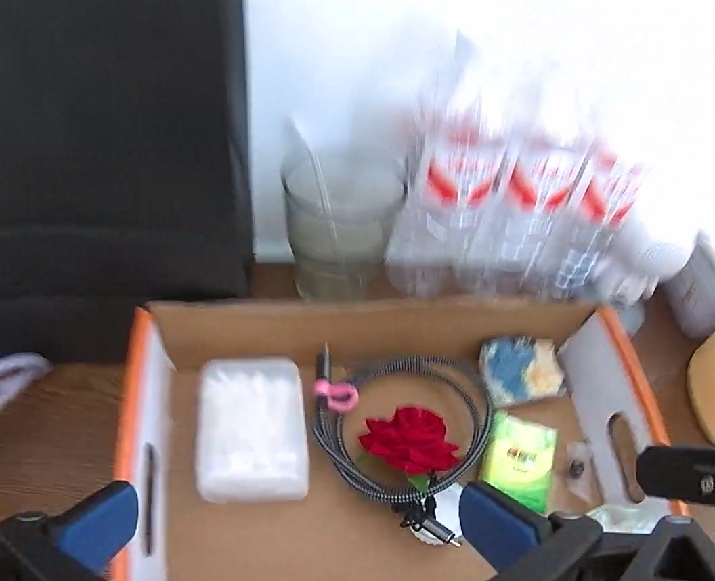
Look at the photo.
Q: What's the distance from my viewpoint to the spot at pixel (271, 365)? (in cm) Just the number.
A: 31.5
Q: Can you tell how far the spot at pixel (119, 262) is from the camera? (in cm) Just the number.
A: 28.3
Q: I'd like the distance from the camera to the spot at pixel (703, 251). (in cm) Just the number.
A: 44.3
Q: Could you check if the spot at pixel (639, 548) is closer to the camera than 20 cm? Answer yes or no.
A: yes
Q: hey which is further back, the spot at pixel (93, 371) or the spot at pixel (156, 474)
A: spot at pixel (93, 371)
Q: Could you work out the distance between the spot at pixel (126, 135) and the spot at pixel (119, 262)? (in cm) Just the number.
A: 9.2
Q: Length of the straight line joining the spot at pixel (93, 371) and the spot at pixel (639, 548)? (in cm) Just the number.
A: 36.5
Q: If I drew a straight line from the spot at pixel (271, 365) to the spot at pixel (156, 474), how long would it be? (in cm) Just the number.
A: 10.0
